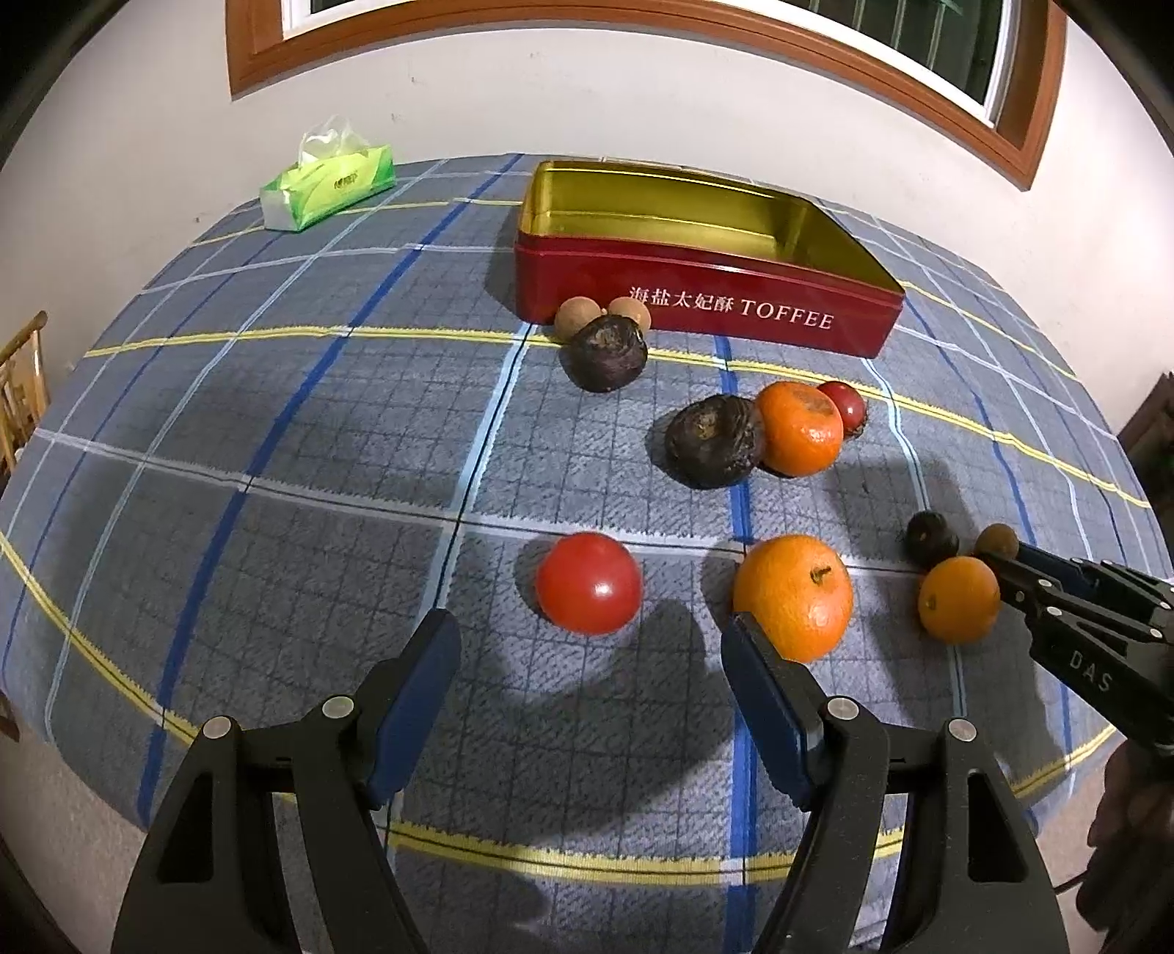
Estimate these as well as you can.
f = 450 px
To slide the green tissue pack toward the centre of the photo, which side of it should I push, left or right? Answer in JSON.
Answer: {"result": "left"}
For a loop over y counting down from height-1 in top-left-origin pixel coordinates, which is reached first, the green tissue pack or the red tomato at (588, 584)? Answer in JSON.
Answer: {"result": "the red tomato"}
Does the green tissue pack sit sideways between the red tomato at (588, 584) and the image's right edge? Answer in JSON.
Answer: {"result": "no"}
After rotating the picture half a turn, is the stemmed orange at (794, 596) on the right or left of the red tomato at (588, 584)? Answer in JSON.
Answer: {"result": "left"}
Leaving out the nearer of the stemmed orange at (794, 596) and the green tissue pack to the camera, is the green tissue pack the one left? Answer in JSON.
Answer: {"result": "yes"}
